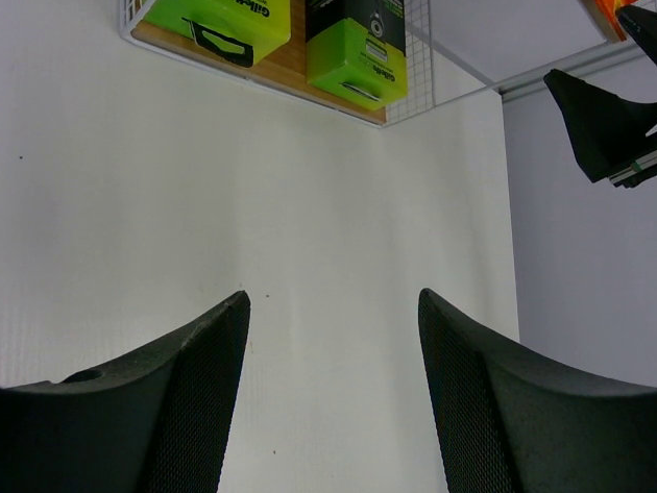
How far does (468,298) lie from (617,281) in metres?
0.304

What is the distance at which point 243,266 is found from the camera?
13.92 inches

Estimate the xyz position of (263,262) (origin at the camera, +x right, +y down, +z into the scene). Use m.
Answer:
(-0.058, 0.014, 0.368)

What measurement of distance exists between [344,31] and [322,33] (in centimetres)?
2.9

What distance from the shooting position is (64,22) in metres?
0.274

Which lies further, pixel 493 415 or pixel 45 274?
pixel 45 274

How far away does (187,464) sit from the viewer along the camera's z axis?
0.289ft

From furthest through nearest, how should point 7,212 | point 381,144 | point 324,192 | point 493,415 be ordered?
1. point 381,144
2. point 324,192
3. point 7,212
4. point 493,415

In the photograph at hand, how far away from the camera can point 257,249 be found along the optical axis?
36.5 centimetres

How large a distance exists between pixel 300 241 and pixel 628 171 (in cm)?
27.1

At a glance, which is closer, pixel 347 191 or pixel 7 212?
pixel 7 212

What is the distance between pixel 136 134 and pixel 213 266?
114 mm

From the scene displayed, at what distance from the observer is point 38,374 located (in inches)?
9.72

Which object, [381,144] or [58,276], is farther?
[381,144]

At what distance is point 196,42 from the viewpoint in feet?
0.961

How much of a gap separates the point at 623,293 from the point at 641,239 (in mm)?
98

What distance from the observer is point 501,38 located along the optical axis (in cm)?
64.9

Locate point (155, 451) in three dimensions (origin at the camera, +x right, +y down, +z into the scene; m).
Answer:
(-0.031, 0.037, 0.073)

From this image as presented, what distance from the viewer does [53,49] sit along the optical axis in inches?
10.57

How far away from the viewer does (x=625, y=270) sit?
2.281ft

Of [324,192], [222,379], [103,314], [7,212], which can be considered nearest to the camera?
[222,379]

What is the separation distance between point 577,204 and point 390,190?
0.455m

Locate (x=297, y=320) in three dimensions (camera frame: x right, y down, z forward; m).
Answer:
(-0.029, 0.071, 0.390)
